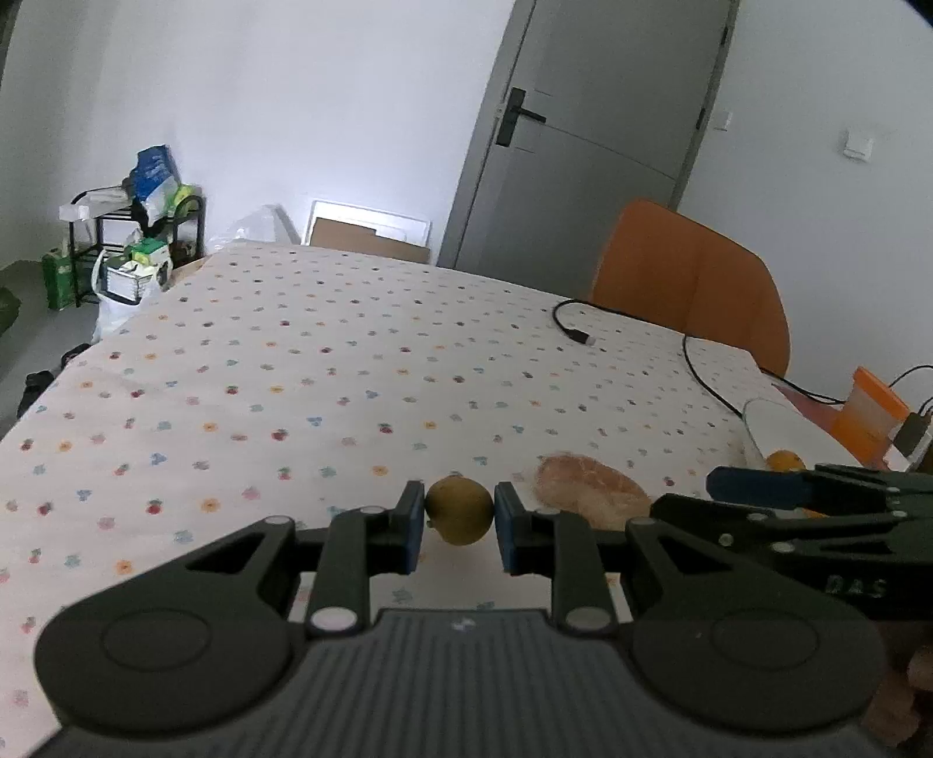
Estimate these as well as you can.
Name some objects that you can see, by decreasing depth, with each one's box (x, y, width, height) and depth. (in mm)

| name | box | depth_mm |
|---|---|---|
| brown cardboard box | [310, 218, 120, 46] | 1440 |
| black metal rack | [68, 187, 138, 120] | 1296 |
| white plastic bag | [206, 205, 89, 50] | 1274 |
| gray door | [454, 0, 276, 297] | 1251 |
| blue plastic bag | [133, 145, 47, 81] | 1123 |
| white plastic bag | [91, 252, 81, 91] | 1108 |
| brown leather chair | [591, 200, 199, 177] | 647 |
| white plate | [743, 398, 117, 71] | 305 |
| small orange fruit | [766, 450, 40, 22] | 238 |

